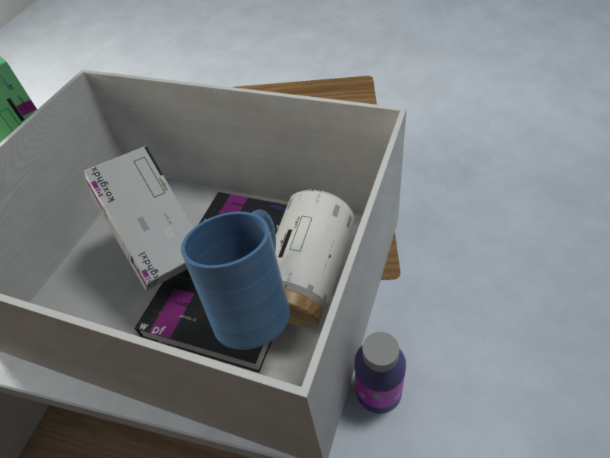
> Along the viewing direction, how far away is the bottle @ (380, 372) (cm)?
38.9 cm
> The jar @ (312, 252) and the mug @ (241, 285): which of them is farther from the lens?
the jar
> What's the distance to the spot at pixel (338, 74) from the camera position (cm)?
81.9 cm
